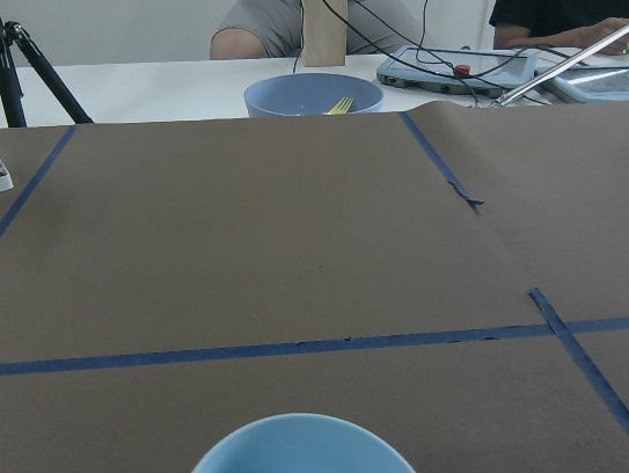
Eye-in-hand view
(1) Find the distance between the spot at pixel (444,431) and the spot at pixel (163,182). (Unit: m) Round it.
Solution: 0.35 m
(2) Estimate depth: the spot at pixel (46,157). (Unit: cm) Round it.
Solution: 56 cm
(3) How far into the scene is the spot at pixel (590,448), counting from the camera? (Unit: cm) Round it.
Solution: 27 cm
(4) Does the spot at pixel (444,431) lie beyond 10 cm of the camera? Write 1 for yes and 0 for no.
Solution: 1
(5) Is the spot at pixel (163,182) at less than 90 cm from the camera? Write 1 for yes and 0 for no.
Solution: 1
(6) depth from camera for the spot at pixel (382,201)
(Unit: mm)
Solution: 484 mm
